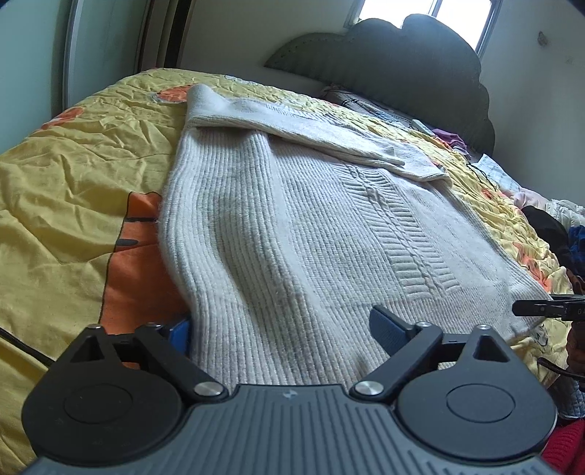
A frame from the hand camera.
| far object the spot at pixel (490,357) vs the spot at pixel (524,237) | the spot at pixel (524,237) |
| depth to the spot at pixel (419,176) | 0.437 metres |
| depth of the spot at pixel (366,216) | 0.275 metres |
